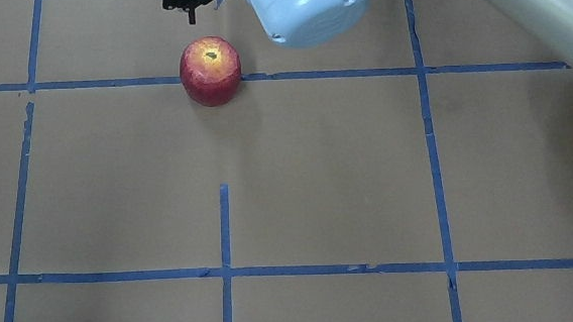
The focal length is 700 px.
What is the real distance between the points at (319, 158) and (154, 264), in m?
0.227
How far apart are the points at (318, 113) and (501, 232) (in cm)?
24.4
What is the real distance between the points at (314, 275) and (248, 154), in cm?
15.6
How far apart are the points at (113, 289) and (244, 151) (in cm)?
21.7
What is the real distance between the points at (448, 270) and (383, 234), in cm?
7.7
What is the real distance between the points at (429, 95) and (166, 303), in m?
0.399
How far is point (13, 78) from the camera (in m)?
0.901
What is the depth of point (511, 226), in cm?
79.1
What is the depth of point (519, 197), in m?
0.802
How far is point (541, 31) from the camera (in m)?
0.402
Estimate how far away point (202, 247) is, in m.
0.798
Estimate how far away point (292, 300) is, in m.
0.769
